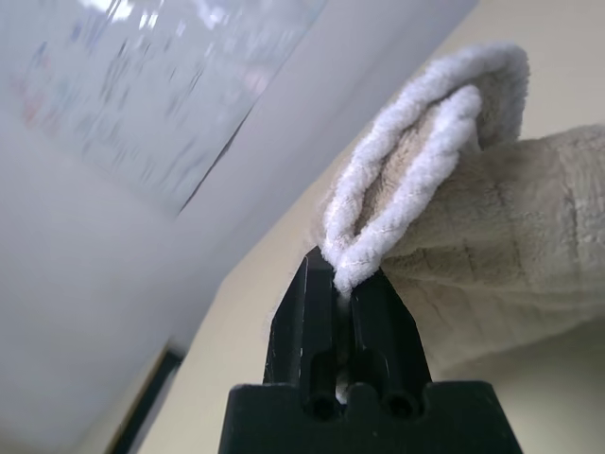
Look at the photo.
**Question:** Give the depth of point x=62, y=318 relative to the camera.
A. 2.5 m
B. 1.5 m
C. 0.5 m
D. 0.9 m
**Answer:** B

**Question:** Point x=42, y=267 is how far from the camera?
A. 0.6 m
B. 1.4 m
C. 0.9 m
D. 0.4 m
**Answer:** B

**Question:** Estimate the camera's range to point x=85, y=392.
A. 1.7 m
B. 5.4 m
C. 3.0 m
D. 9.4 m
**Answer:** A

